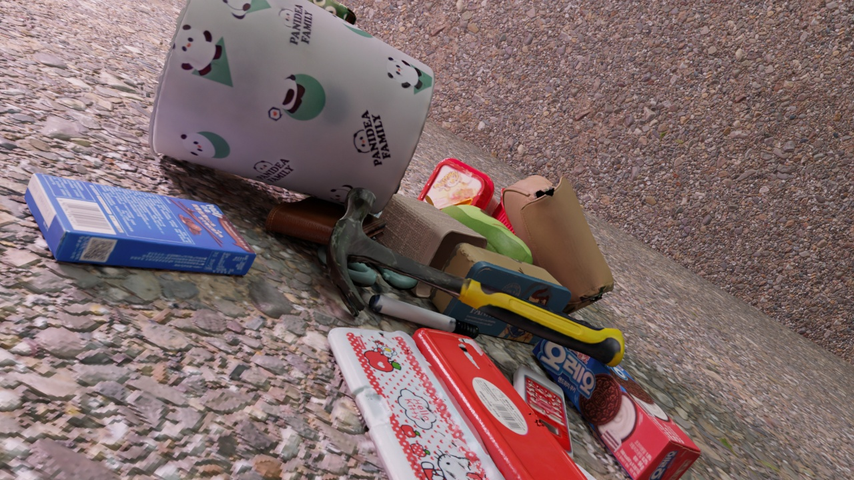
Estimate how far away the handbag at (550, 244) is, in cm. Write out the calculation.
Endpoints: (527, 177), (587, 305)
Actual size ≈ 20.1 cm
Size in pixels = sqrt((587 - 527)^2 + (305 - 177)^2) = 141 px
Focal length ≈ 610 px
Depth = focal length * actual size / size in pixels = 610 * 20.1 / 141 = 87.0 cm
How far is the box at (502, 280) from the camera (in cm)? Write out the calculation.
Endpoints: (453, 251), (565, 307)
Actual size ≈ 14.8 cm
Size in pixels = sqrt((565 - 453)^2 + (307 - 251)^2) = 125 px
Depth = focal length * actual size / size in pixels = 610 * 14.8 / 125 = 72.2 cm
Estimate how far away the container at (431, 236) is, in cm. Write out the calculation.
Endpoints: (391, 198), (485, 247)
Actual size ≈ 13.1 cm
Size in pixels = sqrt((485 - 391)^2 + (247 - 198)^2) = 106 px
Depth = focal length * actual size / size in pixels = 610 * 13.1 / 106 = 75.4 cm
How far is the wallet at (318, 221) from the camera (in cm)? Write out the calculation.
Endpoints: (275, 206), (380, 233)
Actual size ≈ 12.2 cm
Size in pixels = sqrt((380 - 275)^2 + (233 - 206)^2) = 108 px
Depth = focal length * actual size / size in pixels = 610 * 12.2 / 108 = 68.9 cm
